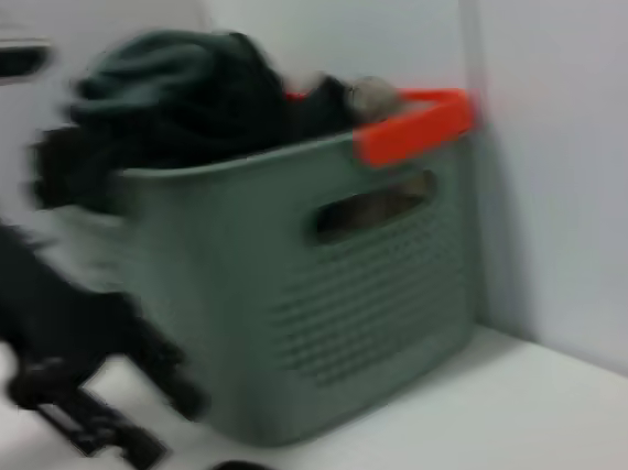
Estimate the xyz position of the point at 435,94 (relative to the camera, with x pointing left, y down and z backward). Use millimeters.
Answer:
(-93, -107, -510)

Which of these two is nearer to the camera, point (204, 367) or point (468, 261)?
point (204, 367)

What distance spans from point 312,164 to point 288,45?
0.857ft

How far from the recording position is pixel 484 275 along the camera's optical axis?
55.2cm

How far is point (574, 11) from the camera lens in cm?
41.0

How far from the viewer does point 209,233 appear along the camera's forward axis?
40.5cm

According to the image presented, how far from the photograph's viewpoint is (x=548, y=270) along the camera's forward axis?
19.52 inches

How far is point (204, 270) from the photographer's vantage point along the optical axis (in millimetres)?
414

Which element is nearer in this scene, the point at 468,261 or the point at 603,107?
the point at 603,107

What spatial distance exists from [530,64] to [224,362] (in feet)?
0.925

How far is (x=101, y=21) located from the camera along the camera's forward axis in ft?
2.293

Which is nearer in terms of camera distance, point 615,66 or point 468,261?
point 615,66

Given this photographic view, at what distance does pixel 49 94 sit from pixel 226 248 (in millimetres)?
382

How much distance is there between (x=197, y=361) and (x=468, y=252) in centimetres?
23.7

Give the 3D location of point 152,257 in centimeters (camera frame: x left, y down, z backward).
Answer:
(10.3, 1.4, -43.0)

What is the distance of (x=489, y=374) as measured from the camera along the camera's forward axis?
0.508m

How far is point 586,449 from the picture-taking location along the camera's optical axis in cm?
41.0

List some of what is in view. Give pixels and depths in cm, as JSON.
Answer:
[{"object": "perforated grey-green storage box", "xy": [295, 279], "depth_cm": 43.6}]
